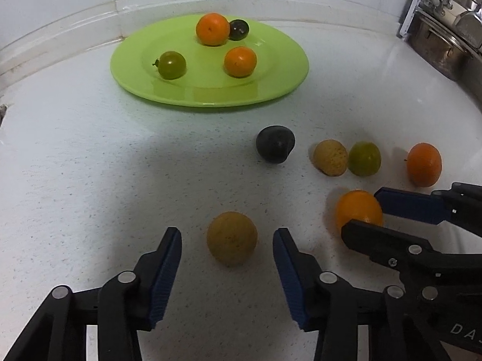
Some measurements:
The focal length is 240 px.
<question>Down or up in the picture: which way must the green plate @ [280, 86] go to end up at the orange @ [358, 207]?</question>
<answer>down</answer>
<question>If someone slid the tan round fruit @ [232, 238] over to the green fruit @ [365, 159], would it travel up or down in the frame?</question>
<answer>up</answer>
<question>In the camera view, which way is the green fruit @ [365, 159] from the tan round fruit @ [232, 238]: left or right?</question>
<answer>right</answer>
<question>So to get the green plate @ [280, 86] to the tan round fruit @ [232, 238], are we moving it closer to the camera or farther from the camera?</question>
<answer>closer</answer>
